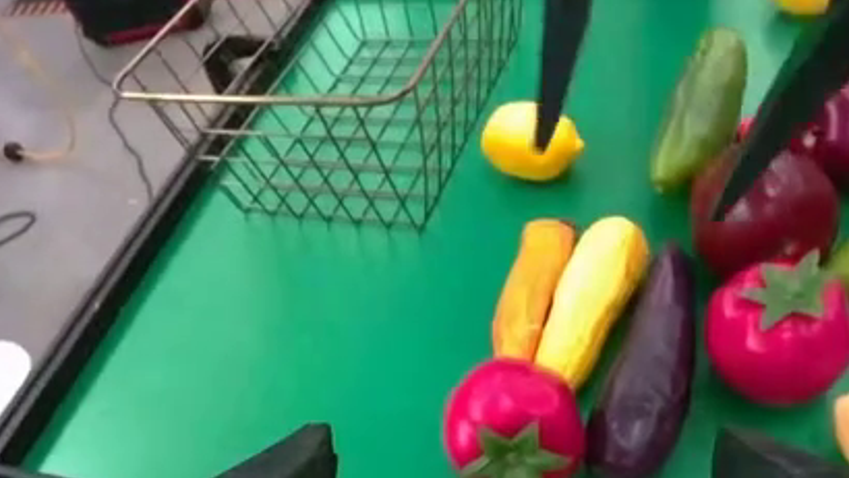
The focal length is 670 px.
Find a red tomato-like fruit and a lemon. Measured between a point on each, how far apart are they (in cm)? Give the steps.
Red tomato-like fruit: pixel (779, 321), depth ≈ 30.2 cm
Lemon: pixel (512, 123), depth ≈ 45.4 cm
Gap across the image ≈ 17.6 cm
Depth gap = 45.4 - 30.2 = 15.2 cm
Total distance = sqrt(gap across the image^2 + depth gap^2) = sqrt(17.6^2 + 15.2^2) = 23.3 cm
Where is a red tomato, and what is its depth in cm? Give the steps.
Location: (512, 425)
Edge pixels: (444, 431), (582, 431)
Size in pixels = 582 - 444 = 138 px
Physical size ≈ 6.4 cm
Distance = focal length * physical size / size in pixels = 670 * 6.4 / 138 = 31.1 cm
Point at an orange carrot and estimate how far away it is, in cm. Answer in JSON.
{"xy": [549, 234], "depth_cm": 40.4}
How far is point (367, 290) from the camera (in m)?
0.45
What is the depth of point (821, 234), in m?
0.35
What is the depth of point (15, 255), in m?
2.04
